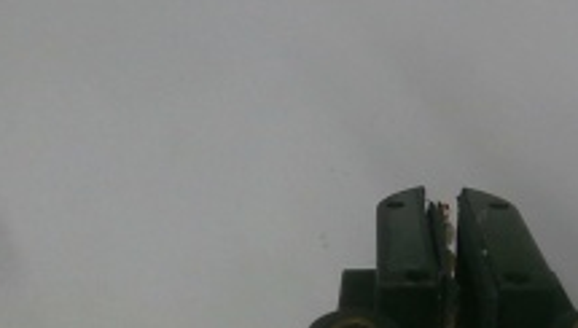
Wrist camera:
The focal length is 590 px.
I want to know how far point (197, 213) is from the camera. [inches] ~7.5 inches.
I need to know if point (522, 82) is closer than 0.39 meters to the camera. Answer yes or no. Yes.
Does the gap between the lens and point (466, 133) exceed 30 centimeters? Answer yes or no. No.
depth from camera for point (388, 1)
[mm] ~223 millimeters.
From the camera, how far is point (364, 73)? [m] ~0.208 meters.
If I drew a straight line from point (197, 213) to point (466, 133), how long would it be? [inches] ~3.6 inches.
